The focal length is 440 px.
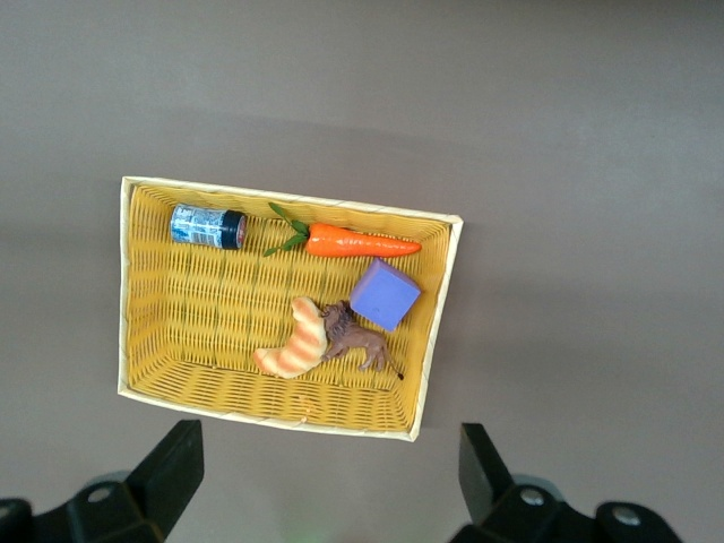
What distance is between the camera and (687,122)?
1.768 ft

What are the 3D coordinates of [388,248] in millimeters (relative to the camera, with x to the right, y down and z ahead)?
(30, -31, 550)

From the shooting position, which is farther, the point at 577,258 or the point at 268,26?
the point at 577,258

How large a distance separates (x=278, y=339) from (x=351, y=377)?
4.44 inches

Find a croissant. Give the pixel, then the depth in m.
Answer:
[295,338], 0.572 m

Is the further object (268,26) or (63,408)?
(63,408)

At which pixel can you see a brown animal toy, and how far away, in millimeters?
(356, 341), 574 millimeters

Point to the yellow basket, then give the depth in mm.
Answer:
(272, 419), 561 mm

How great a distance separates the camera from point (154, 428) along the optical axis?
631 mm

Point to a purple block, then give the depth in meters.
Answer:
(385, 293), 0.530 meters

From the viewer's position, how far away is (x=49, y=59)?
52.9 centimetres

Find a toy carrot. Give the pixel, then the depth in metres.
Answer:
[352,242], 0.541 metres

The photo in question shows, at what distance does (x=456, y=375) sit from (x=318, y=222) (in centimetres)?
28.4

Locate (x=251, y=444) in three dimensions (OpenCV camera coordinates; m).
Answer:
(-0.165, 0.249, 0.635)

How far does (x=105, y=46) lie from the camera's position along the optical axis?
20.69 inches

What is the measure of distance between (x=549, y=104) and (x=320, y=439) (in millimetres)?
543

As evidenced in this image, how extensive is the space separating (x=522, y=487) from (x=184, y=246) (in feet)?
1.789

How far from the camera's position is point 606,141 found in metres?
0.544

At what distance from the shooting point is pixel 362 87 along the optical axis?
20.99 inches

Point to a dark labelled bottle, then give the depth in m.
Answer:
[207, 224], 0.517 m

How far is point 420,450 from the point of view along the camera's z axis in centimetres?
63.5

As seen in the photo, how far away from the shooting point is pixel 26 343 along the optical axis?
605 millimetres
